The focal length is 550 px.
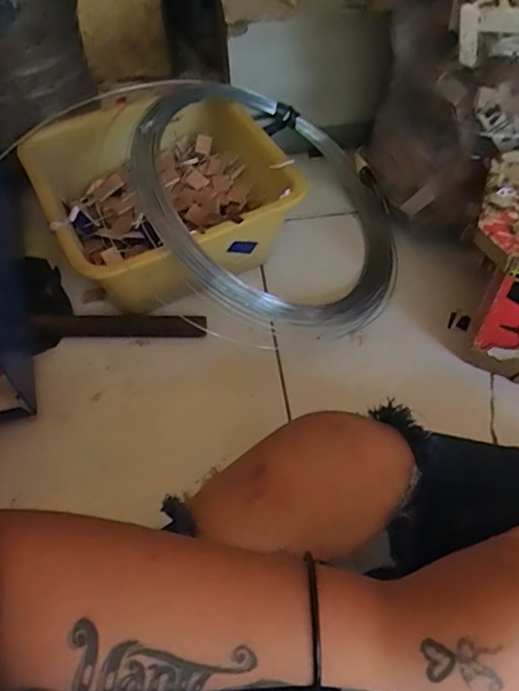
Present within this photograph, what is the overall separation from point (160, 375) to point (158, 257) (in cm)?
13.3

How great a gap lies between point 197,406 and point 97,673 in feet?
1.199

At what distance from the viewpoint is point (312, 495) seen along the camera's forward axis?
37.0 cm

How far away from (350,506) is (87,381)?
348 mm

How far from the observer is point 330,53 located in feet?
2.468

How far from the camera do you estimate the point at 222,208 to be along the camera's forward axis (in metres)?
0.670

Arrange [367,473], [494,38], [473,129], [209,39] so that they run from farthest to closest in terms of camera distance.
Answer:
1. [209,39]
2. [473,129]
3. [494,38]
4. [367,473]

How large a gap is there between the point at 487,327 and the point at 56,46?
565mm

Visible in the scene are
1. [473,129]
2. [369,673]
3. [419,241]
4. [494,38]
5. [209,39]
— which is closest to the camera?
[369,673]

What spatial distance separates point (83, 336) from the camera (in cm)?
64.0

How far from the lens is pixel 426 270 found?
27.05 inches

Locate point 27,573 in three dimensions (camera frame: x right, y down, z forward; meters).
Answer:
(-0.103, 0.102, 0.245)

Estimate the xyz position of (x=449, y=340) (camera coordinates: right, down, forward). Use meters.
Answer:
(0.221, -0.006, 0.641)

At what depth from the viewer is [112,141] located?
692 mm

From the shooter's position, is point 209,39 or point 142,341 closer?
point 142,341

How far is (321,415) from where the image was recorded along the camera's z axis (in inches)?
16.69

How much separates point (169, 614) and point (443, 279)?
21.43 inches

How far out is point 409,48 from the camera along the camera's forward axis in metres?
0.611

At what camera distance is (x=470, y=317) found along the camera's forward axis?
652 millimetres

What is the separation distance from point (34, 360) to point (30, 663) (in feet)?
1.435

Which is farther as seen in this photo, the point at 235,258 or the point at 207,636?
the point at 235,258

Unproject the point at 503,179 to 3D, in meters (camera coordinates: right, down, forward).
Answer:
(0.235, -0.159, 0.531)

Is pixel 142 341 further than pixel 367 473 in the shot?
Yes
